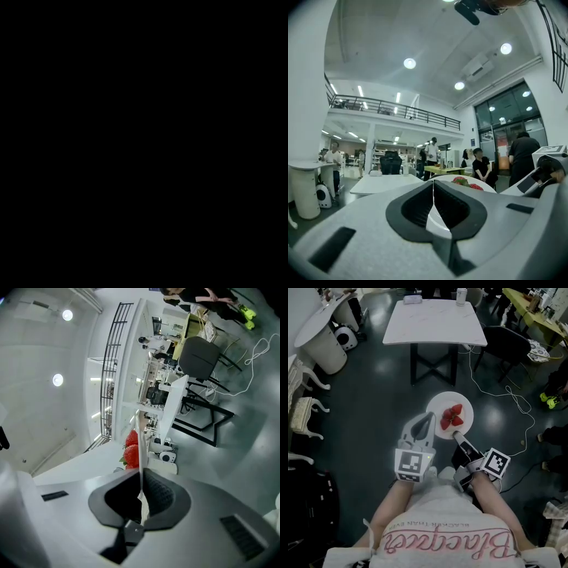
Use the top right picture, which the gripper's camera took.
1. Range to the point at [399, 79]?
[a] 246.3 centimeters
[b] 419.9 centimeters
[b] 419.9 centimeters
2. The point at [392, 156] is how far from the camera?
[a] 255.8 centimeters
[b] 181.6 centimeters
[b] 181.6 centimeters
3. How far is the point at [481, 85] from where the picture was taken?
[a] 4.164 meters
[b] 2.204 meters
[a] 4.164 meters
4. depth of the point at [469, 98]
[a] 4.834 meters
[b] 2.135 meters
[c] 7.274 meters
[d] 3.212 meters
[a] 4.834 meters
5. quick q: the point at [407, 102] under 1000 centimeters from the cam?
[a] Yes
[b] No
[a] Yes
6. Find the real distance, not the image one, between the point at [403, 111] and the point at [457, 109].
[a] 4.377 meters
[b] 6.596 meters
[a] 4.377 meters
